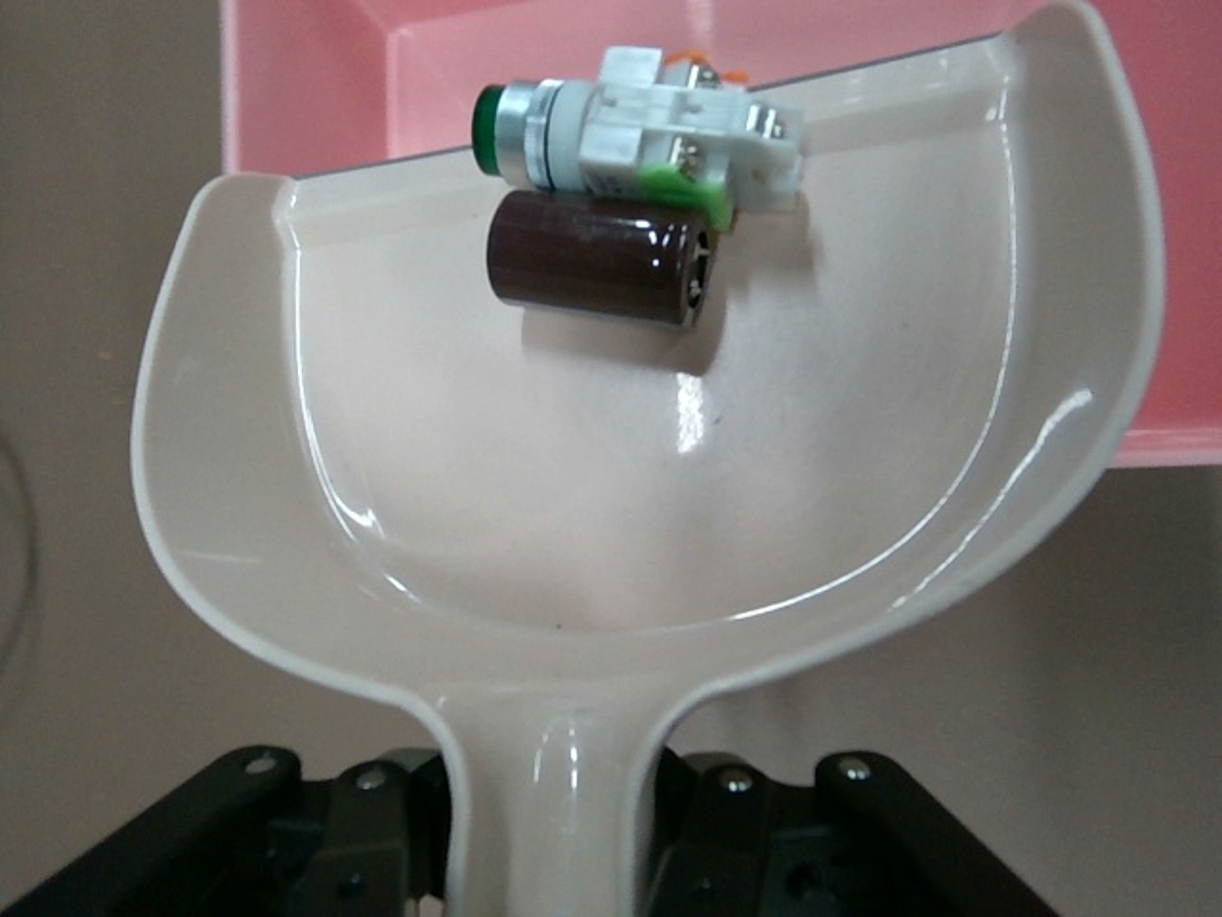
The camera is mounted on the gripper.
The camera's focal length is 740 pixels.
width of the dark maroon block seen at <592, 264>:
23mm
the dark maroon block seen at <592, 264> longest visible dimension:
49mm
sensor-to-beige dustpan seen at <629, 497> distance:
168mm
the dark maroon block seen at <592, 264> to the beige dustpan seen at <629, 497> straight line:
52mm
shallower of the dark maroon block seen at <592, 264> and the pink bin seen at <308, 75>:
The dark maroon block
